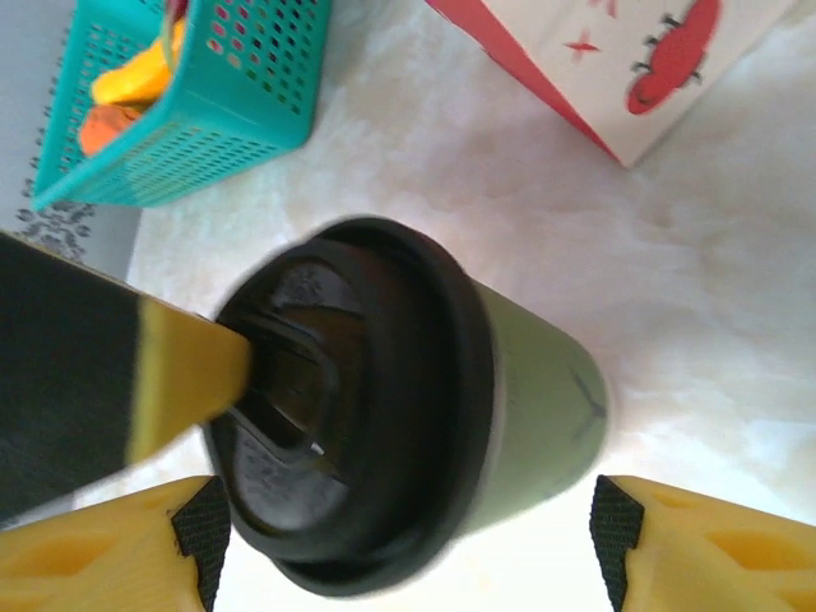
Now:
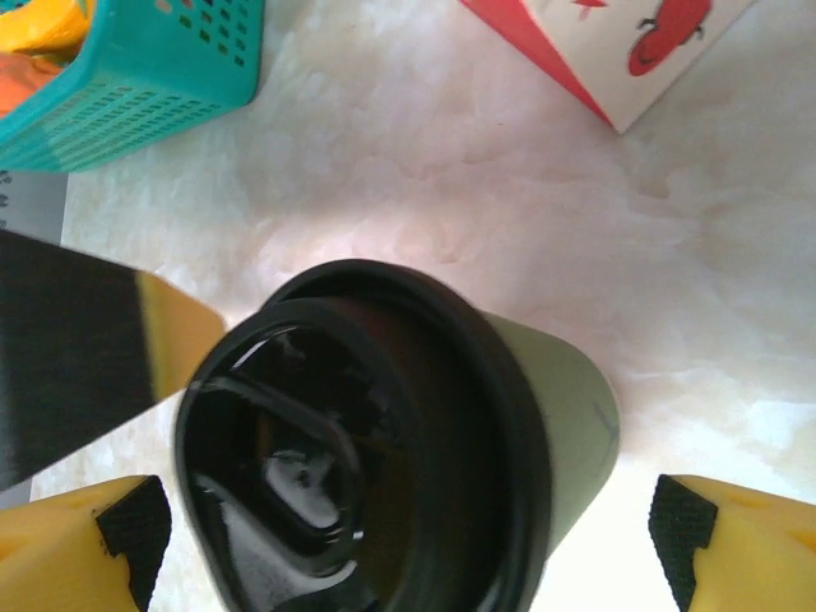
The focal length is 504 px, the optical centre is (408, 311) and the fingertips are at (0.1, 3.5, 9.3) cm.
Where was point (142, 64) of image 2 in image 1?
[211, 108]
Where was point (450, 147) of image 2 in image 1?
[475, 183]
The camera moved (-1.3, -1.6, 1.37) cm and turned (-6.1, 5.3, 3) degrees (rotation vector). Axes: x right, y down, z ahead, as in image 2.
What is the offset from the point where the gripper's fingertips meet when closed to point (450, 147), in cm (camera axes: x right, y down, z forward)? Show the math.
Same point in image 1: (475, 183)
Lens distortion: small
With the camera's turn undone = (475, 183) rotated by (6.1, -5.3, -3) degrees = (421, 123)
Parallax in x = 421 - 450 = -29 px
Pixels from centre = 421 - 408 = 13 px
Depth = (focal length × move right - pixels from centre × move ahead) / parallax = (504 × (-1.3) - 13 × 1.37) / (-29) = (-655.2 - 17.81) / (-29) = -673.01 / (-29) = 23.2 cm
Right of the camera = (x - centre x) × depth / focal length = (450 - 408) × 23.2 / 504 = 1.9 cm
Down from the camera = (y - centre y) × depth / focal length = (147 - 311) × 23.2 / 504 = -7.5 cm
From the fingertips = (right, down, depth) - fingertips = (1.9, -7.5, 23.2) - (0.1, 3.5, 9.3) = (1.8, -11.0, 13.9) cm
Would closing now pinch that exact spot? no
